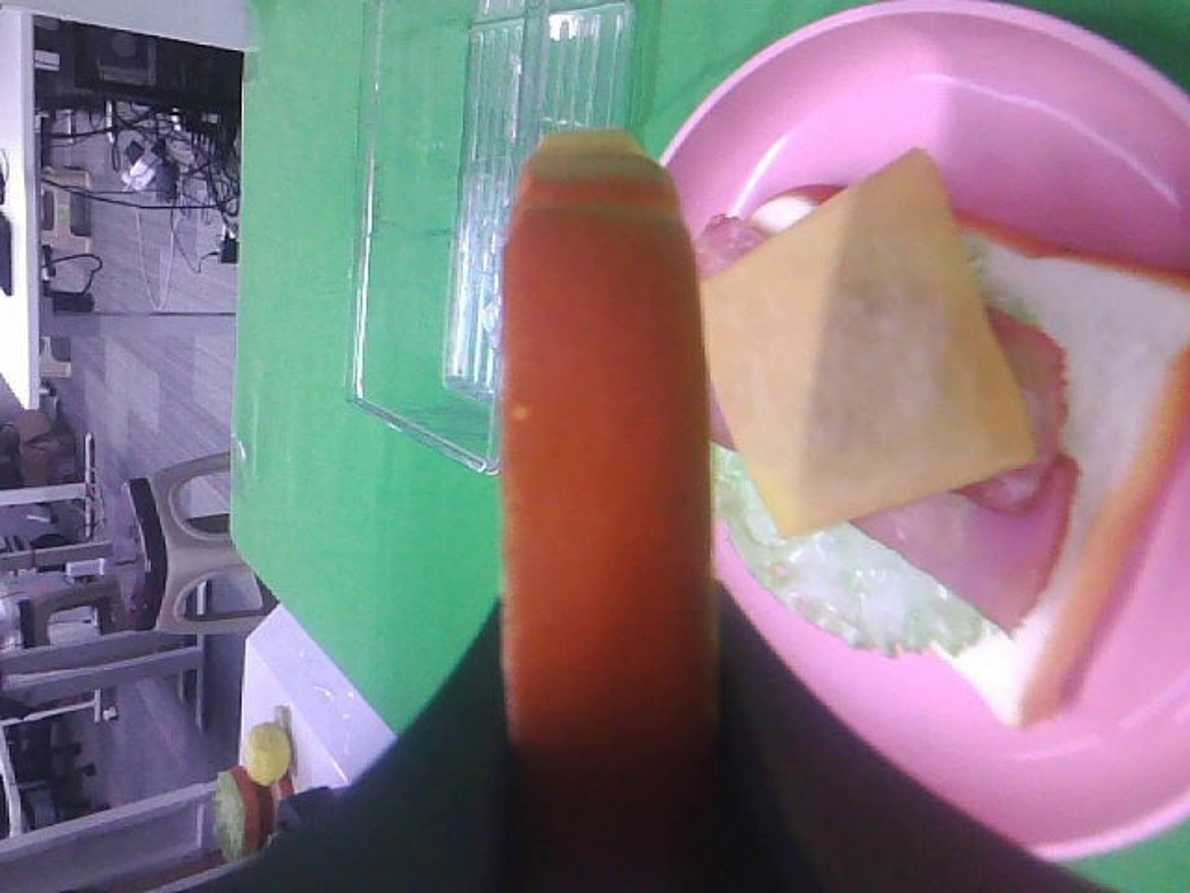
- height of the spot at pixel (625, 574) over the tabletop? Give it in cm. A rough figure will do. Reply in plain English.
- Its height is 17 cm.
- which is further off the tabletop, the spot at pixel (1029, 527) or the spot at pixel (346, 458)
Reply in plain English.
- It's the spot at pixel (1029, 527).
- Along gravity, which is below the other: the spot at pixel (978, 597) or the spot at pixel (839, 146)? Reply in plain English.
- It's the spot at pixel (839, 146).
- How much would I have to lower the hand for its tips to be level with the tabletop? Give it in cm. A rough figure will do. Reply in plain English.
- The drop is 15 cm.
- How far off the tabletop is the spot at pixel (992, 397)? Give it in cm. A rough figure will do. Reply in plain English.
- Its height is 3 cm.
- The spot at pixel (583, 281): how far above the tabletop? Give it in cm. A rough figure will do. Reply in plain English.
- Its height is 17 cm.
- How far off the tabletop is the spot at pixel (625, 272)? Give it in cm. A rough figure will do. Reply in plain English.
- It's 17 cm up.
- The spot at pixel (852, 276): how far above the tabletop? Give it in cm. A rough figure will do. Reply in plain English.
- It's 2 cm up.
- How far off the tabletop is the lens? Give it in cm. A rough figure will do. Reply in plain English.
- It's 22 cm up.
